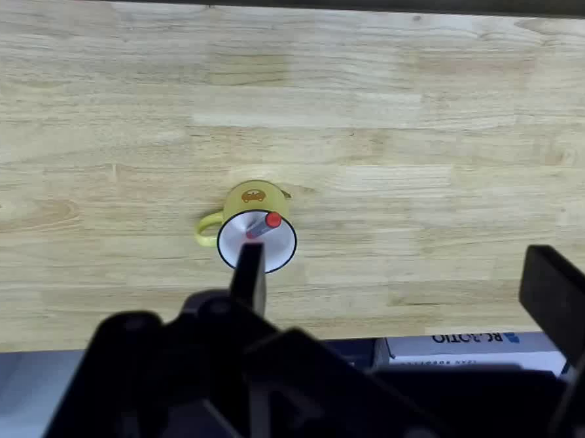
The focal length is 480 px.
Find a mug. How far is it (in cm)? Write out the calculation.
Location: (277, 250)
Edge pixels: (225, 200), (287, 262)
Span in pixels = sqrt((287 - 225)^2 + (262 - 200)^2) = 88 px
Actual span: about 11.5 cm
Distance from the camera = focal length * actual span / span in pixels = 480 * 11.5 / 88 = 62.7 cm
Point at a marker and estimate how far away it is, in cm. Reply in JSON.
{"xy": [264, 225], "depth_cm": 55.6}
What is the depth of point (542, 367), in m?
1.089
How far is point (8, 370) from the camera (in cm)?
133.9
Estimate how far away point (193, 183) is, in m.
0.633
